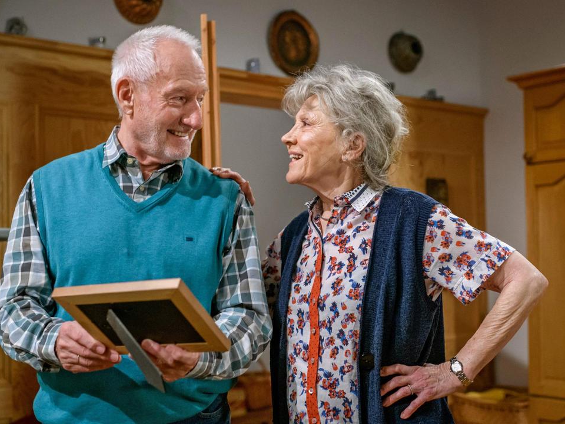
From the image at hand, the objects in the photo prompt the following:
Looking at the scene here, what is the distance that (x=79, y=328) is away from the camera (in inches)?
54.6

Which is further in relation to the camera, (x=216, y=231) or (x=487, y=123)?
(x=487, y=123)

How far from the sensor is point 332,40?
536 centimetres

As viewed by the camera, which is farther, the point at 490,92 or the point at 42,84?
the point at 490,92

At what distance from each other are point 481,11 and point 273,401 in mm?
5144

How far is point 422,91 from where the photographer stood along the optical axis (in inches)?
232

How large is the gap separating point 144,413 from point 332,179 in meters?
0.76

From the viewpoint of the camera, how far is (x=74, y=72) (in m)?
3.96

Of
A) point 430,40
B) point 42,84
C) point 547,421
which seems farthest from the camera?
point 430,40

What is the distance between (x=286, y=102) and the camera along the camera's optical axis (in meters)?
2.09

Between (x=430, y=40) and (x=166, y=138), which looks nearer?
(x=166, y=138)

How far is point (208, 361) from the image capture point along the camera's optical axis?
147cm

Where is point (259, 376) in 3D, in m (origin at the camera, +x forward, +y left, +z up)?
(4.59, 0.14, -0.99)

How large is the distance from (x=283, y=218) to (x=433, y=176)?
1248 millimetres

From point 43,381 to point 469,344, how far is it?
3.29 feet

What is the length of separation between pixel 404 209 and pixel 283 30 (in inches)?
137

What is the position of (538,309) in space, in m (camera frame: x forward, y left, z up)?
(4.82, -1.60, -0.61)

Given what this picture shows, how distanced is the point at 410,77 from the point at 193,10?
1.97m

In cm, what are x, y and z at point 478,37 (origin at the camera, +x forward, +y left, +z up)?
(630, -161, 143)

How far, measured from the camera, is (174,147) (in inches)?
66.6

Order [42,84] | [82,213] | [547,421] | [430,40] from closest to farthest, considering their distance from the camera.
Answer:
1. [82,213]
2. [42,84]
3. [547,421]
4. [430,40]

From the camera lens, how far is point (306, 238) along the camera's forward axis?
1960 mm

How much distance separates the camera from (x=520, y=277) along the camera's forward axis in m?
1.81
